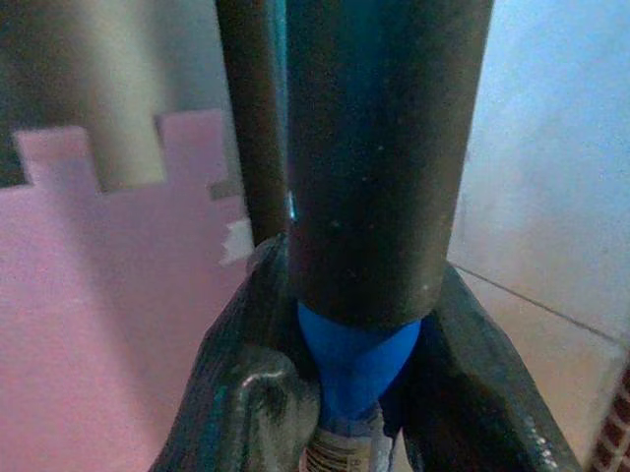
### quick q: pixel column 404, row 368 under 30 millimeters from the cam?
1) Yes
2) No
2)

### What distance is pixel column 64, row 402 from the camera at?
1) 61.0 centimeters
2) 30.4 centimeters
2)

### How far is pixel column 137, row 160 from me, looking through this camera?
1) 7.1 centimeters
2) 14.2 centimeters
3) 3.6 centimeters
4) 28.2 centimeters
4)

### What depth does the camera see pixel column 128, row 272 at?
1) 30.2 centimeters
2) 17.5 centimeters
1)

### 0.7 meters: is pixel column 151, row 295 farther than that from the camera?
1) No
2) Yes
1)

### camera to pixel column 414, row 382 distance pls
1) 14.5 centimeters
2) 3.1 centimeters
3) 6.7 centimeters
3)

